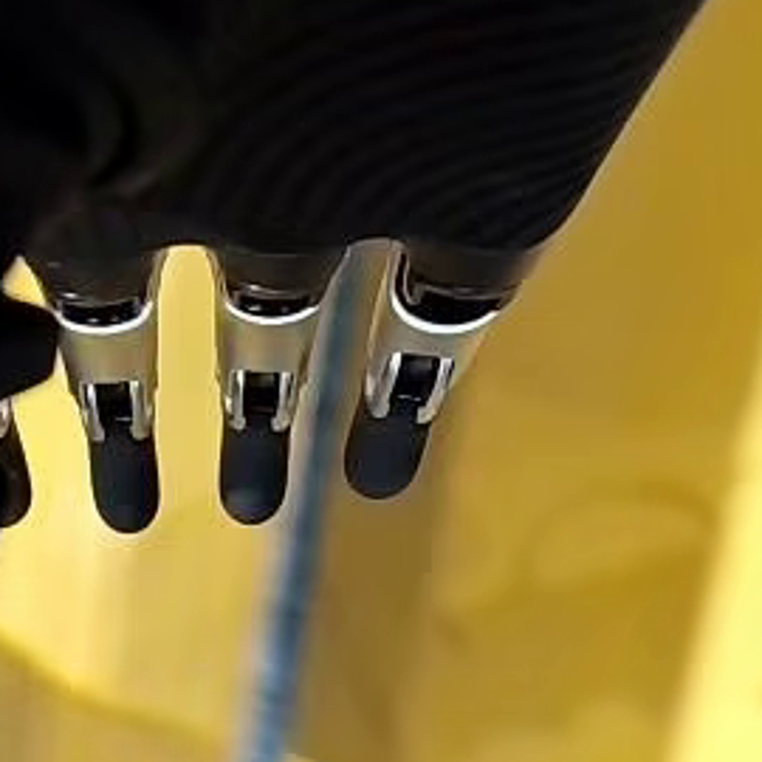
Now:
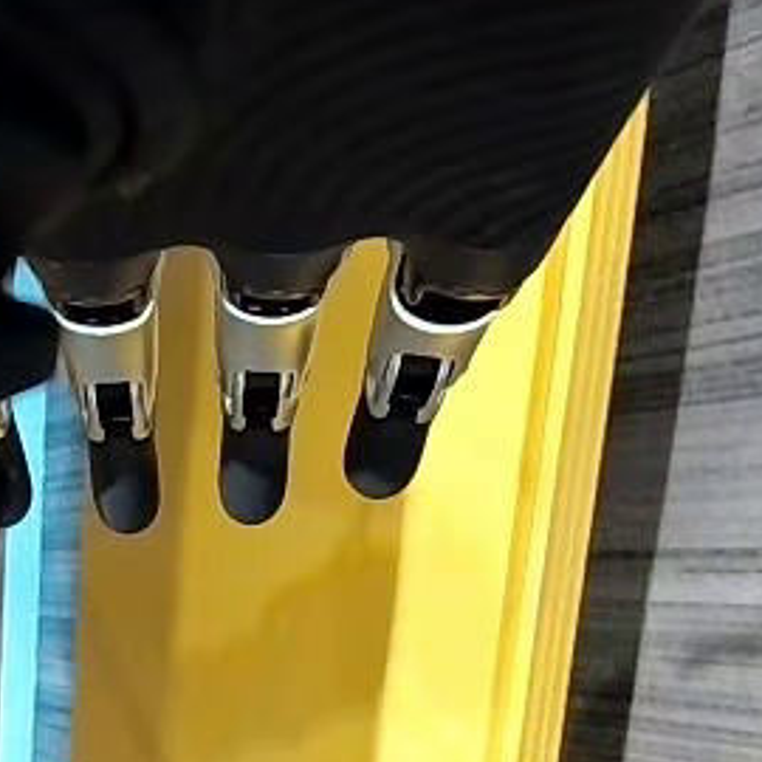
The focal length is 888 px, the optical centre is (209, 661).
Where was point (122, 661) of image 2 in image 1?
[355, 635]
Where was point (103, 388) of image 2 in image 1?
on the gripper
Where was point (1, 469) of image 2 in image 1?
on the gripper
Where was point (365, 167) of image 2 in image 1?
on the gripper
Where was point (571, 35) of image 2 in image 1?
on the gripper
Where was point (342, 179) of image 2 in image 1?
on the gripper
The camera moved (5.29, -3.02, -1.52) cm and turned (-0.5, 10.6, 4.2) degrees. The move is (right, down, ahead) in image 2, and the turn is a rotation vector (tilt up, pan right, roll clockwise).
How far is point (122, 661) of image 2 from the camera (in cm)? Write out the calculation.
Match in image 1: (355, 635)
Lens distortion: small
Corrected for the turn = (355, 635) rotated by (0.5, -10.6, -4.2) degrees = (187, 623)
Disparity in x = 187 − 122 = 65 px
Pixels from centre = 187 − 209 = -22 px
Depth = (focal length × move right − pixels from centre × move ahead) / disparity = (888 × 5.29 − (-22) × (-1.52)) / 65 = (4697.52 − 33.44) / 65 = 4664.08 / 65 = 71.8 cm
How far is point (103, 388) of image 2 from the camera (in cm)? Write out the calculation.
Match in image 1: it moves with the camera, so can't triangulate
Depth by eye ≈ 15.8 cm
